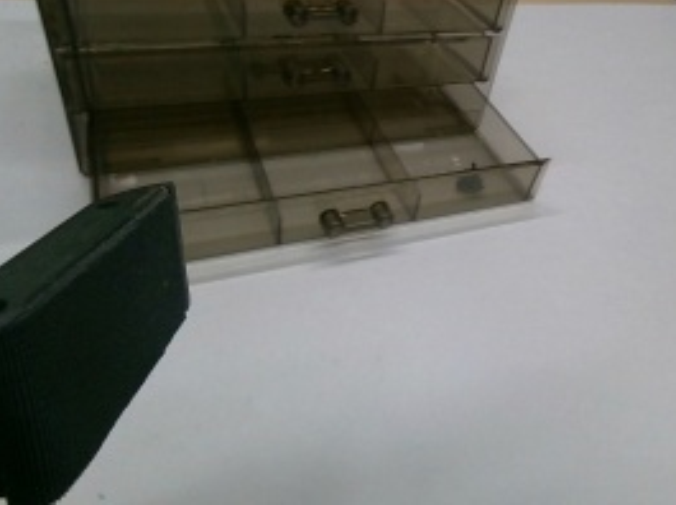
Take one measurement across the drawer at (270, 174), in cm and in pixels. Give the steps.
Physical span ≈ 22.5 cm
Edges: (96, 188), (536, 155)
Span in pixels = √((536 − 96)² + (188 − 155)²) = 441 px
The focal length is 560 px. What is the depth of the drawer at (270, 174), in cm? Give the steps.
Distance from the camera = focal length × physical span / span in pixels = 560 × 22.5 / 441 = 28.6 cm
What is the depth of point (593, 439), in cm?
21.5
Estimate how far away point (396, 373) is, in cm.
22.2
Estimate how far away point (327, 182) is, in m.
0.303
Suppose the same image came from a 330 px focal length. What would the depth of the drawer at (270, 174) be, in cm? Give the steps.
Distance from the camera = focal length × physical span / span in pixels = 330 × 22.5 / 441 = 16.8 cm
